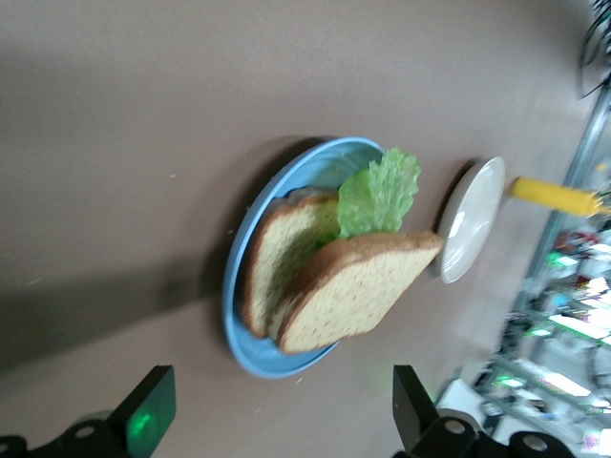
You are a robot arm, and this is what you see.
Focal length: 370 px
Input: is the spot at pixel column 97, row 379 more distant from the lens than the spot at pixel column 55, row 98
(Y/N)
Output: Y
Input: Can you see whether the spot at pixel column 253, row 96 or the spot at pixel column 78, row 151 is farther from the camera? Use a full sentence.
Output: Between the spot at pixel column 253, row 96 and the spot at pixel column 78, row 151, the one lying at greater depth is the spot at pixel column 253, row 96.
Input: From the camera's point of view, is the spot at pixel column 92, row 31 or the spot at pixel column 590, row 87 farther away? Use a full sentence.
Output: As for the spot at pixel column 590, row 87 and the spot at pixel column 92, row 31, the farther away is the spot at pixel column 590, row 87.
